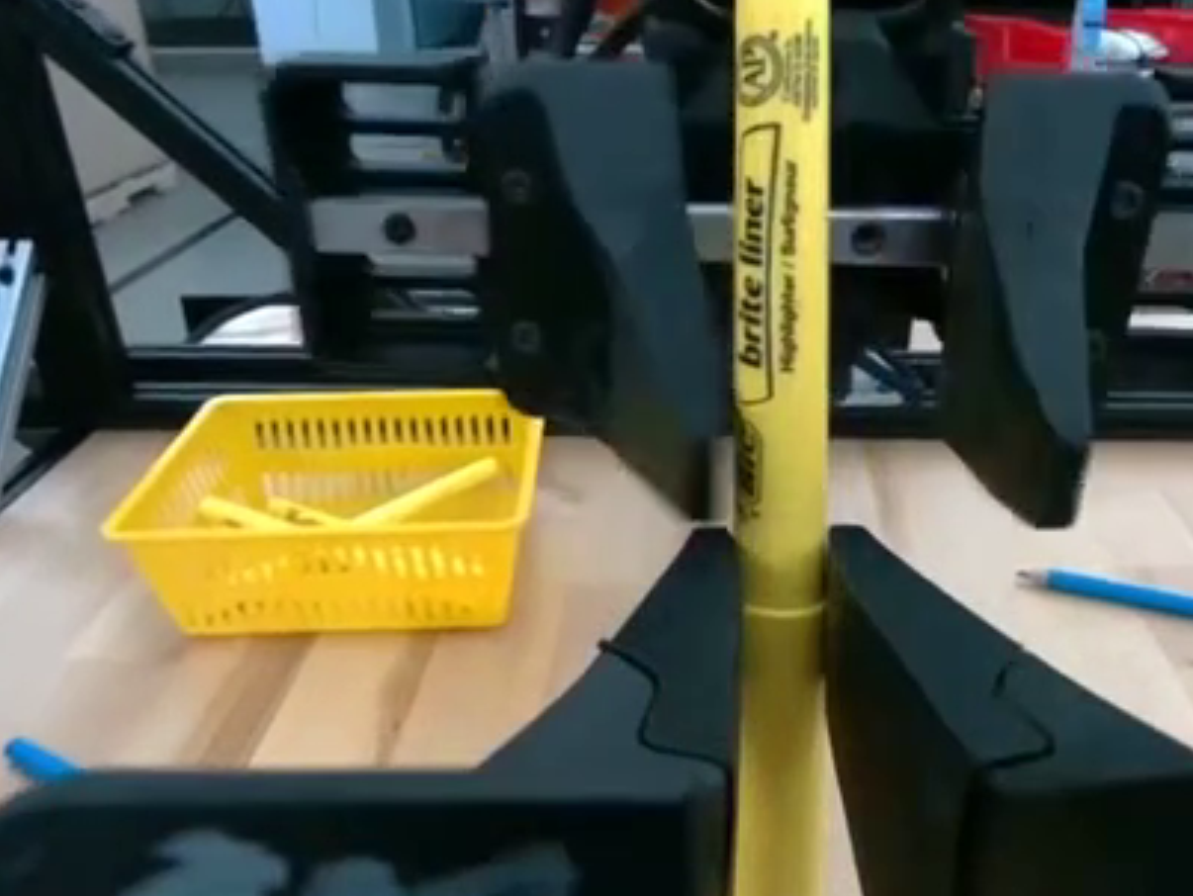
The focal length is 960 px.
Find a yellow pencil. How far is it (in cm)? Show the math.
Location: (776, 224)
Endpoints: (734, 400), (829, 400)
Span in the image = 829 - 734 = 95 px
True span ≈ 1.0 cm
Depth = focal length * true span / span in the image = 960 * 1.0 / 95 = 10.1 cm
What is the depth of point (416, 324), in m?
0.188
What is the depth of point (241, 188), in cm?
46.4
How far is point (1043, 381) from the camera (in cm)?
10.8
